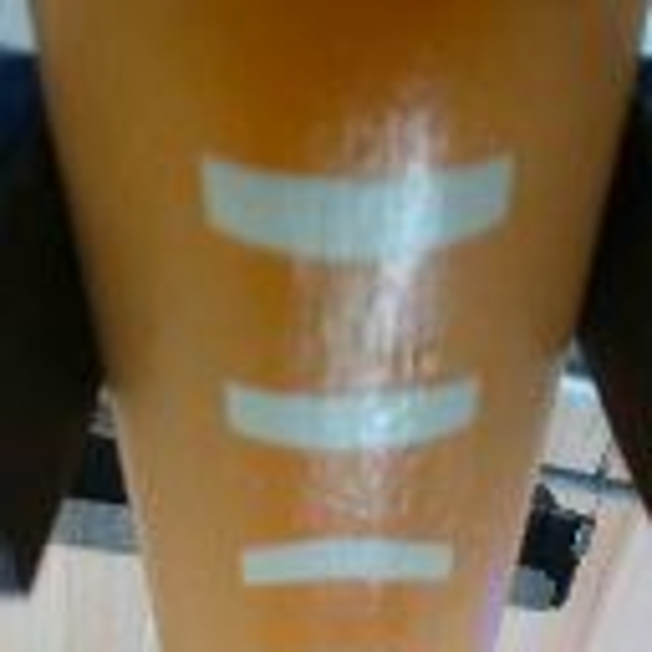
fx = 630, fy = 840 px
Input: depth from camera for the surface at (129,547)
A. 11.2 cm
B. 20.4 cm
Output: B.
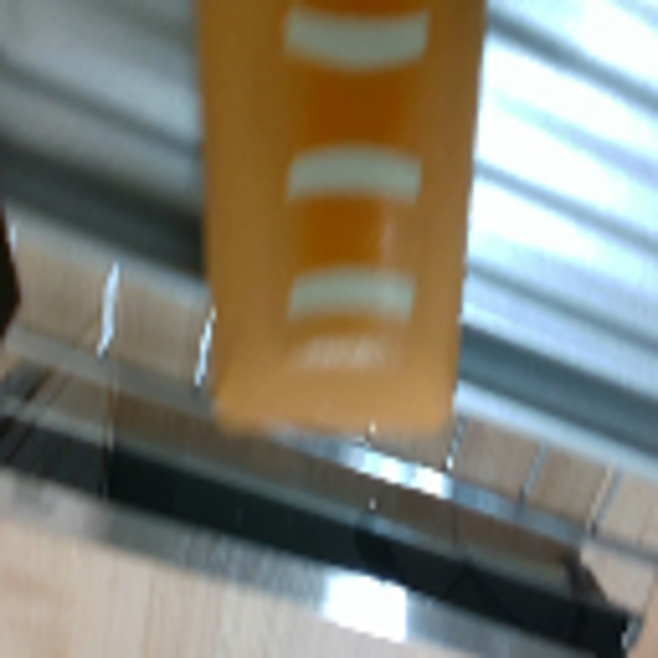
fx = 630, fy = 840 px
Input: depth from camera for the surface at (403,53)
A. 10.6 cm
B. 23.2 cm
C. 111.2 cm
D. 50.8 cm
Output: A.
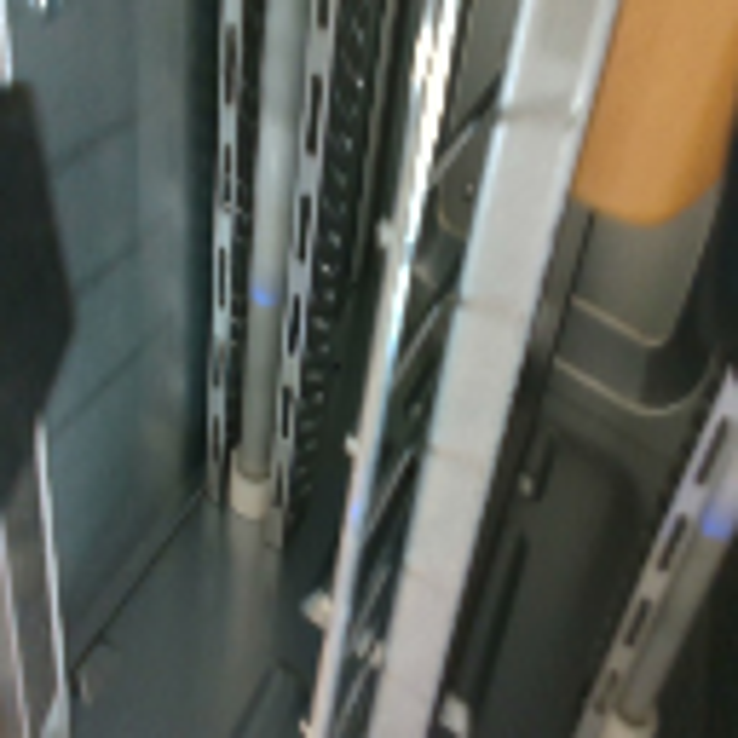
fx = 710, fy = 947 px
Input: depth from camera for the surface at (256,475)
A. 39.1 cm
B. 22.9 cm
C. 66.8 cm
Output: B.
